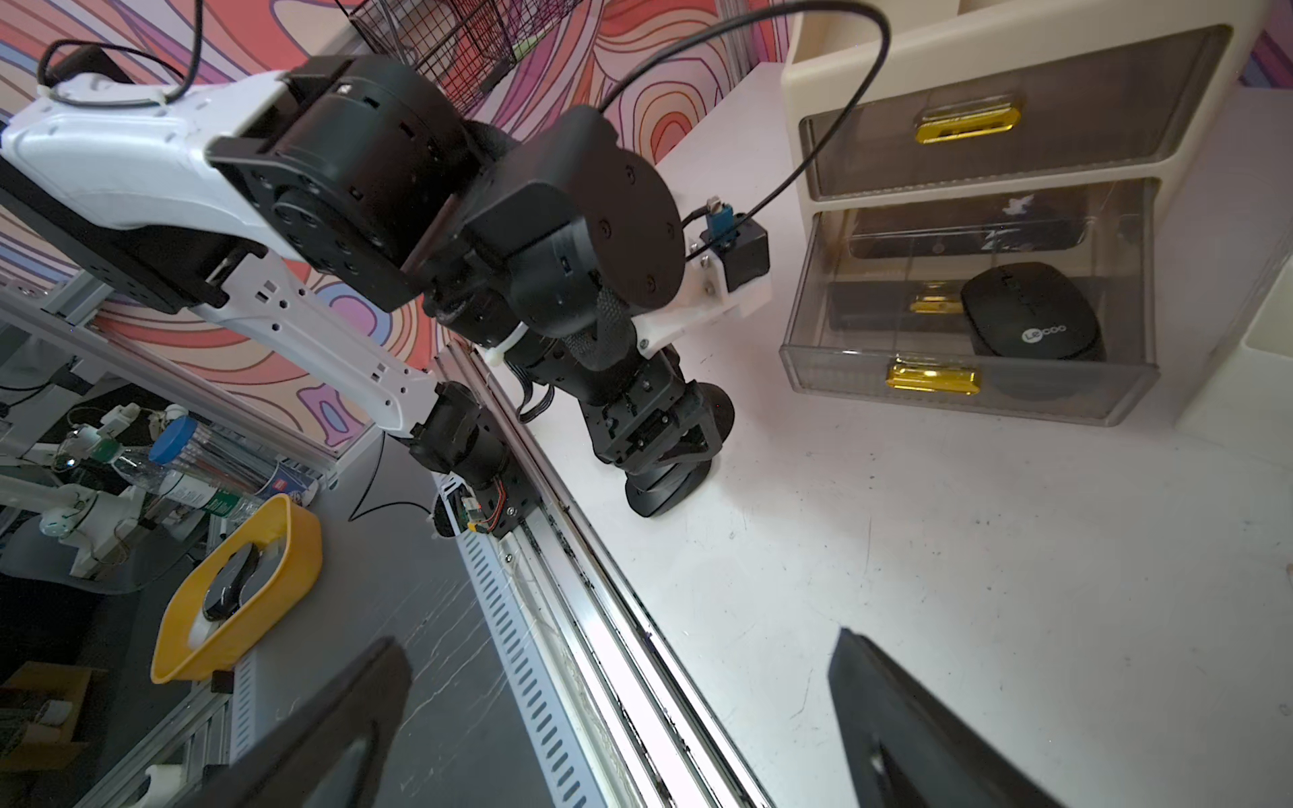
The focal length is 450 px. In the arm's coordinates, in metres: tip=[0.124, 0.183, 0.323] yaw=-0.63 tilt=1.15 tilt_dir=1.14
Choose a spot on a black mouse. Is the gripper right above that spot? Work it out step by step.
Black mouse: pixel (1030, 312)
Spot straight below the gripper: (806, 739)
Offset right in the picture ≈ 0.203 m
Offset up in the picture ≈ 0.209 m
Picture right, in the arm's axes = (cos(yaw), sin(yaw)) = (cos(-0.63), sin(-0.63)) = (0.808, -0.589)
Picture up, in the arm's axes = (-sin(yaw), cos(yaw)) = (0.589, 0.808)
Move = offset right · picture right + offset up · picture up = 0.203 · (0.808, -0.589) + 0.209 · (0.589, 0.808) = (0.287, 0.049) m
Target = tip + move = (0.124, 0.183) + (0.287, 0.049) = (0.411, 0.232) m
Distance to move = √(0.287² + 0.049²) = 0.291 m
Lined up (within 0.02 m)? 0.291 ≥ 0.02, so no
